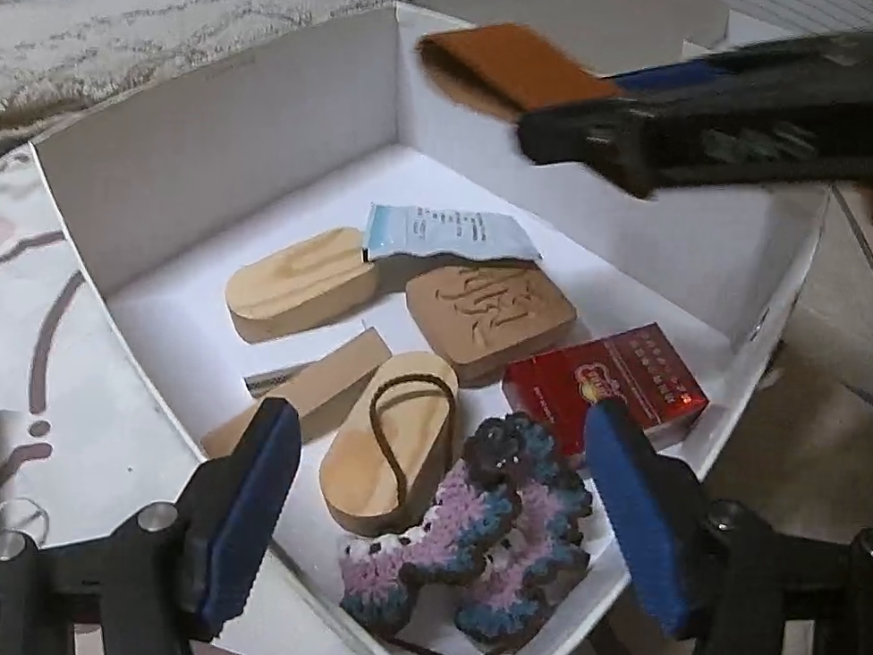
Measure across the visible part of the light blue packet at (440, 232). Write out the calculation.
Real span ≈ 9.1 cm
Opposite edges: (366, 232), (525, 233)
Span in pixels = √((525 - 366)² + (233 - 232)²) = 159 px
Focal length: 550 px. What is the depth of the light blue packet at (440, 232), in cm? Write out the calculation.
Depth = focal length × real span / span in pixels = 550 × 9.1 / 159 = 31.5 cm
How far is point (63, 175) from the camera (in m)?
0.243
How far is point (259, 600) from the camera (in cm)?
18.6
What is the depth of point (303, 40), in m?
0.319
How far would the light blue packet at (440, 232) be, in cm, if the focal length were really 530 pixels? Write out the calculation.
Depth = focal length × real span / span in pixels = 530 × 9.1 / 159 = 30.3 cm
